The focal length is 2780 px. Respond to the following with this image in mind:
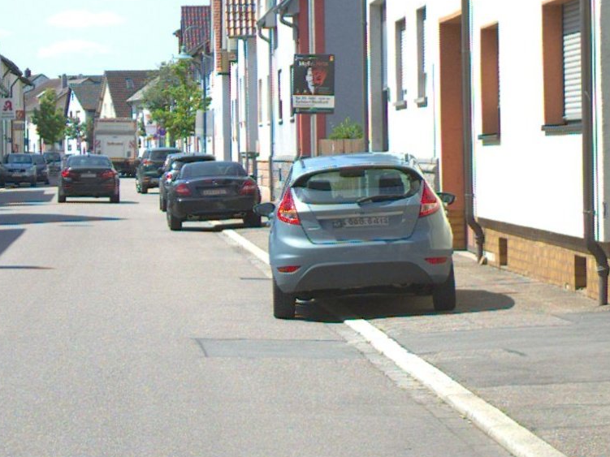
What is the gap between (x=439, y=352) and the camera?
68.8 ft

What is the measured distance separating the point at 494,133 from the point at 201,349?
43.3 feet

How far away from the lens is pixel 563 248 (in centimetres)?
2929

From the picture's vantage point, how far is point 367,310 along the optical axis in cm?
2619

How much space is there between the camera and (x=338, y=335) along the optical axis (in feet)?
75.7

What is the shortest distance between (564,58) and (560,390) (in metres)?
10.8

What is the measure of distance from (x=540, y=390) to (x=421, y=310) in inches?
326

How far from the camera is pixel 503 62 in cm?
3335

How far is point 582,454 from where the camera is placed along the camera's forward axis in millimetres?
13929

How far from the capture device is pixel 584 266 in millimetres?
27821

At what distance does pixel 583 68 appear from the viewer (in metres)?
27.8

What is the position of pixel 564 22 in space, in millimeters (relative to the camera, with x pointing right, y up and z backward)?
(2594, 2058, -28065)

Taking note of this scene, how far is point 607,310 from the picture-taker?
24.4 m

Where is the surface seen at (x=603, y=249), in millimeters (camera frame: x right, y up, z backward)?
(2827, -194, -26542)

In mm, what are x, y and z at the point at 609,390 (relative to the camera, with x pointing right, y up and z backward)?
(1895, -1005, -17484)
